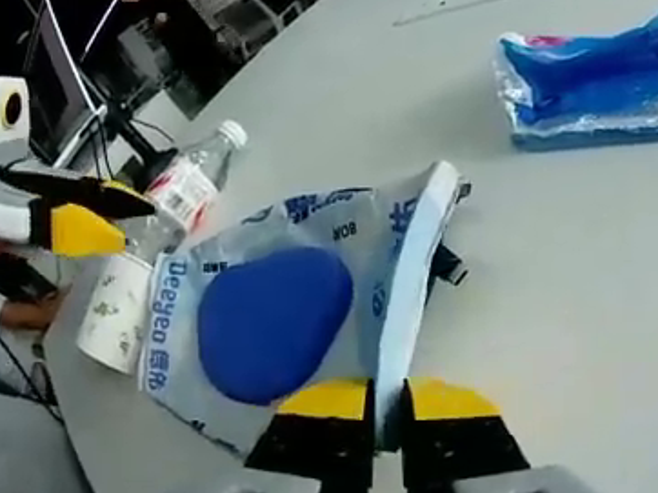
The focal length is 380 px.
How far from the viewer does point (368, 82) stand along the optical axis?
0.339 m

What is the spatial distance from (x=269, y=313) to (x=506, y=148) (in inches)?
5.94

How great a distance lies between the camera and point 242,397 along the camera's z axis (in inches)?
6.61

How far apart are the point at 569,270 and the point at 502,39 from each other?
144 millimetres

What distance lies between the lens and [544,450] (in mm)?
98

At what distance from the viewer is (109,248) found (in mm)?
196

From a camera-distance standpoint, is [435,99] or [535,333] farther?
[435,99]

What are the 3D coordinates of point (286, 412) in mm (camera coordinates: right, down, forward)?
(-11, 40, 87)

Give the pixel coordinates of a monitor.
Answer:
[59,80]

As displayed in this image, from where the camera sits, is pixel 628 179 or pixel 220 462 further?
pixel 220 462

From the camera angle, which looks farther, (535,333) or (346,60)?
(346,60)

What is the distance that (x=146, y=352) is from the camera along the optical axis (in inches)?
9.20

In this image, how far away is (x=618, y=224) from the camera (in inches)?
4.91

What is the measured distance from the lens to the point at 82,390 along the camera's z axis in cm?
30.7

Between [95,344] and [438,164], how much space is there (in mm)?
254

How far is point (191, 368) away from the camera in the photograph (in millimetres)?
212

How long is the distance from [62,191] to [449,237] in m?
0.274

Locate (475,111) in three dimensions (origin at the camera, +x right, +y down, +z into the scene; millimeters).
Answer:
(93, -86, 222)
